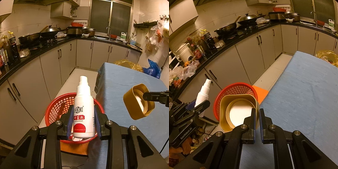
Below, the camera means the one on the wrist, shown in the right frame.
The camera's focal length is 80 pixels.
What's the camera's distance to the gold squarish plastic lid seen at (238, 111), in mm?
128 millimetres.
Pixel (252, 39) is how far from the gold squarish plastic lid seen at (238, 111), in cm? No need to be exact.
98 centimetres.
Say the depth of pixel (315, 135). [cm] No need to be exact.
16 centimetres.
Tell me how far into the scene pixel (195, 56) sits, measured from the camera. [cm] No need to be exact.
60 centimetres.
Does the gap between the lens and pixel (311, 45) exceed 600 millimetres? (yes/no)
Yes.
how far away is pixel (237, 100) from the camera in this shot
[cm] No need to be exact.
13 centimetres.
